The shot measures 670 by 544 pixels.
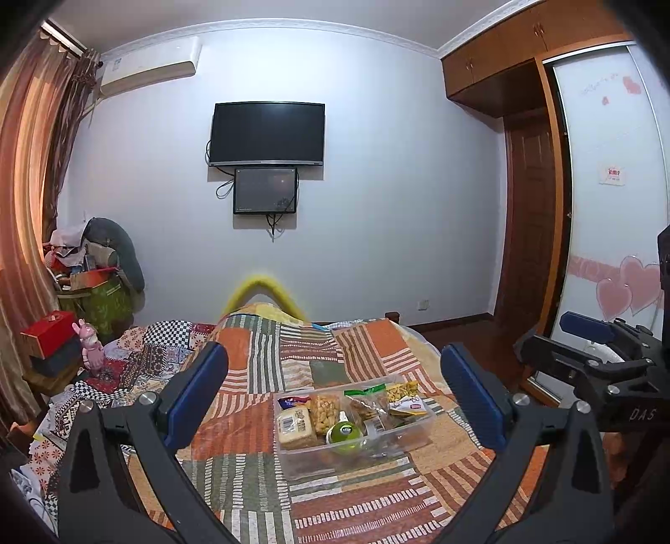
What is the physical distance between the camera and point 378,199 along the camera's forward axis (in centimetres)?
175.1

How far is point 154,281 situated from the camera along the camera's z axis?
1456 mm

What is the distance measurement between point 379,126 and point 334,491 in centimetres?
195.0

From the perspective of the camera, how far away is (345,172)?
1650 millimetres

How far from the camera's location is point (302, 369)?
0.687 m

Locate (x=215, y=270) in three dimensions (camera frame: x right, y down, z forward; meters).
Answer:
(-0.796, -0.002, 1.567)

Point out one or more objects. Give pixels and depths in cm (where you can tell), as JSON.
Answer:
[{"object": "patchwork bedspread", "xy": [268, 368], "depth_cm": 68.7}, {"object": "red box", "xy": [48, 335]}, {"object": "pink toy", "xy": [90, 350]}, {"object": "wardrobe", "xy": [607, 209]}, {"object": "clear plastic box", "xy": [377, 450]}, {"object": "pale wrapped block", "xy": [295, 427], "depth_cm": 32.8}]

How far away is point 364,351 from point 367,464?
19.75 inches

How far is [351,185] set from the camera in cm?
168.0

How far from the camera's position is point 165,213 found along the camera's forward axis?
1.397 metres

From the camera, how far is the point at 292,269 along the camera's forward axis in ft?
5.583

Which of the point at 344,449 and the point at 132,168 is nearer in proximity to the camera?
the point at 344,449

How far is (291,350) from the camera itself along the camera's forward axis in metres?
0.760

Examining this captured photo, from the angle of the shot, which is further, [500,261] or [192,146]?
[500,261]

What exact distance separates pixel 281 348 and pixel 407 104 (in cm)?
191.3

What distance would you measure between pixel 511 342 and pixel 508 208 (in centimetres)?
121.4

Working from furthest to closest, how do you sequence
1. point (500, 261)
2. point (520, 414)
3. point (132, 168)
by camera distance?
point (500, 261), point (132, 168), point (520, 414)

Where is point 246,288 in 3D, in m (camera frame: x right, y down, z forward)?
(-0.592, 0.111, 1.625)
